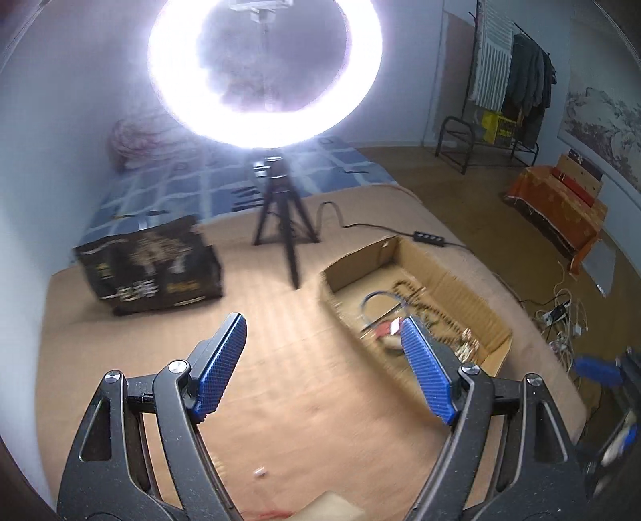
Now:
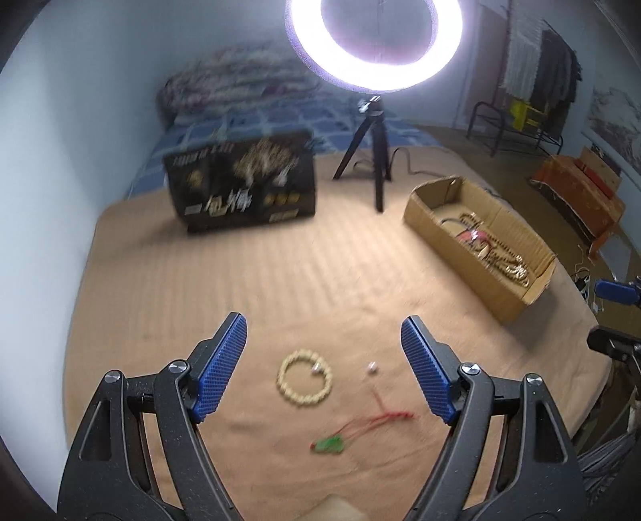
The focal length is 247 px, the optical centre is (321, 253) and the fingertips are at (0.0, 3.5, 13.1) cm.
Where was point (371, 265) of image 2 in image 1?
[270, 363]
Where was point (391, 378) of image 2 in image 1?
[280, 482]
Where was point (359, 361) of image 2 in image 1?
[249, 464]
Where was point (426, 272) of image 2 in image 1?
[334, 370]
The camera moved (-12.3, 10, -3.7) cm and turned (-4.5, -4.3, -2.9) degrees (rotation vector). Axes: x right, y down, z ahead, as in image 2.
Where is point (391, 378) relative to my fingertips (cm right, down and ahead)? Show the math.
Same point in image 1: (280, 482)
Lens distortion: too large to triangulate
Depth ~ 24.3 cm
Right of the camera ~ 7.8 cm
Down from the camera ~ 14.1 cm
From the fingertips = (right, down, depth) - fingertips = (7.8, 14.1, 24.3) - (0.0, 3.5, 13.1) = (7.8, 10.6, 11.2) cm
Between the fingers? no
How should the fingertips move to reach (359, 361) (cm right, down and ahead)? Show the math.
Same point in image 1: (249, 464)
Lens distortion: too large to triangulate
Depth ~ 25.8 cm
Right of the camera ~ 4.3 cm
Down from the camera ~ 12.3 cm
From the fingertips = (right, down, depth) - fingertips = (4.3, 12.3, 25.8) - (0.0, 3.5, 13.1) = (4.3, 8.8, 12.7) cm
Between the fingers? no
